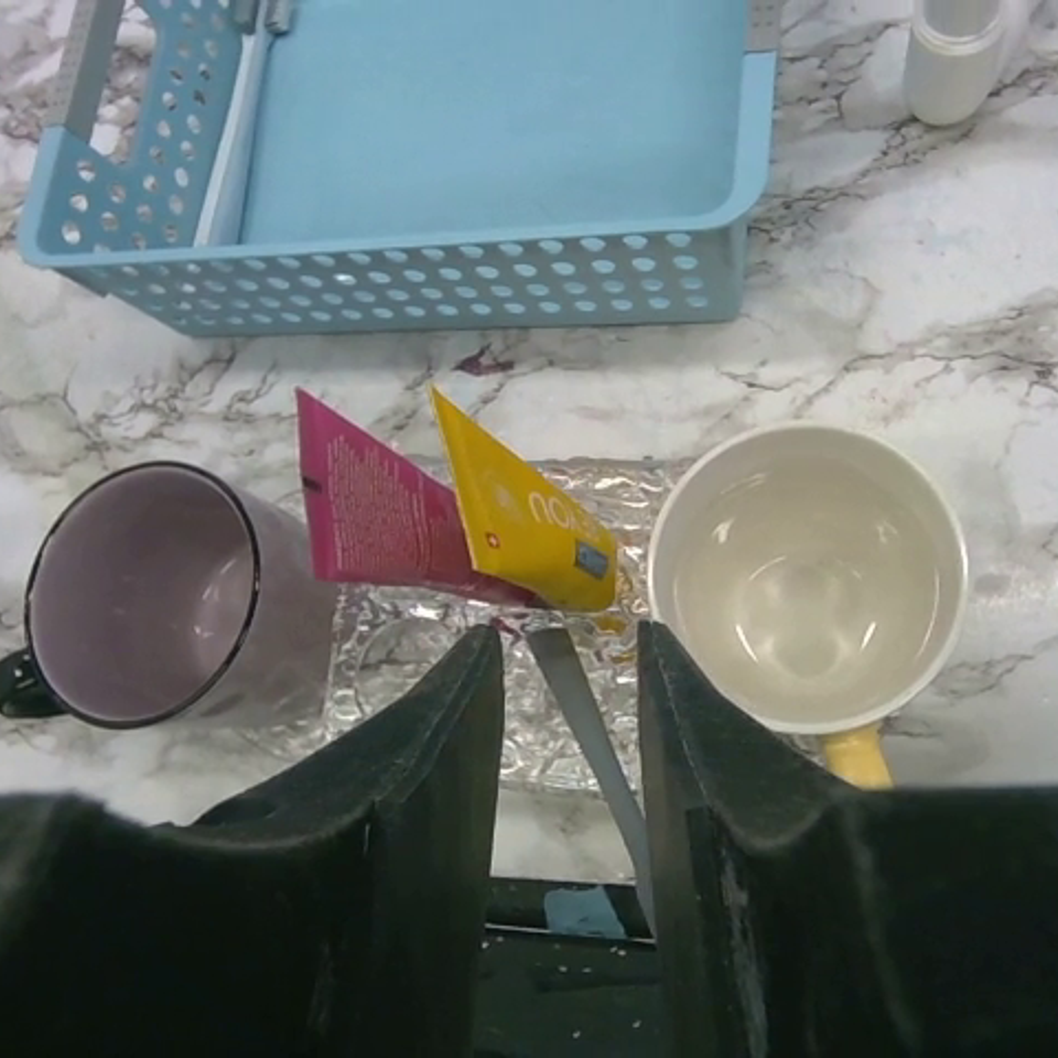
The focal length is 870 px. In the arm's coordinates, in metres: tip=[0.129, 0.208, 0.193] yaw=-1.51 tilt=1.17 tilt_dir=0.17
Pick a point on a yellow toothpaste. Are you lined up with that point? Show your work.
Yellow toothpaste: at (532, 534)
Spot straight below the gripper: (716, 723)
Gap right in the picture ≈ -0.027 m
Gap up in the picture ≈ 0.039 m
Picture right, in the arm's axes = (cos(yaw), sin(yaw)) = (cos(-1.51), sin(-1.51)) = (0.061, -0.998)
Picture up, in the arm's axes = (-sin(yaw), cos(yaw)) = (0.998, 0.061)
Move = gap right * picture right + gap up * picture up = -0.027 * (0.061, -0.998) + 0.039 * (0.998, 0.061) = (0.037, 0.029) m
Target = tip + move = (0.129, 0.208) + (0.037, 0.029) = (0.166, 0.237) m
Length of the move = sqrt(0.037^2 + 0.029^2) = 0.047 m
Lined up (within 0.02 m)? 0.047 >= 0.02, so no
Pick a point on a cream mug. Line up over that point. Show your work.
Cream mug: at (810, 563)
Spot straight below the gripper: (716, 723)
Gap right in the picture ≈ 0.038 m
Gap up in the picture ≈ 0.055 m
Picture right, in the arm's axes = (cos(yaw), sin(yaw)) = (cos(-1.51), sin(-1.51)) = (0.061, -0.998)
Picture up, in the arm's axes = (-sin(yaw), cos(yaw)) = (0.998, 0.061)
Move = gap right * picture right + gap up * picture up = 0.038 * (0.061, -0.998) + 0.055 * (0.998, 0.061) = (0.057, -0.035) m
Target = tip + move = (0.129, 0.208) + (0.057, -0.035) = (0.186, 0.173) m
Length of the move = sqrt(0.057^2 + (-0.035)^2) = 0.067 m
Lined up already (within 0.02 m)? 0.067 >= 0.02, so no
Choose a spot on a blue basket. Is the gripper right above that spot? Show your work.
Blue basket: at (505, 164)
Spot straight below the gripper: (716, 723)
Gap right in the picture ≈ -0.081 m
Gap up in the picture ≈ 0.253 m
Picture right, in the arm's axes = (cos(yaw), sin(yaw)) = (cos(-1.51), sin(-1.51)) = (0.061, -0.998)
Picture up, in the arm's axes = (-sin(yaw), cos(yaw)) = (0.998, 0.061)
Move = gap right * picture right + gap up * picture up = -0.081 * (0.061, -0.998) + 0.253 * (0.998, 0.061) = (0.248, 0.096) m
Target = tip + move = (0.129, 0.208) + (0.248, 0.096) = (0.377, 0.304) m
Length of the move = sqrt(0.248^2 + 0.096^2) = 0.266 m
Lined up (within 0.02 m)? 0.266 >= 0.02, so no
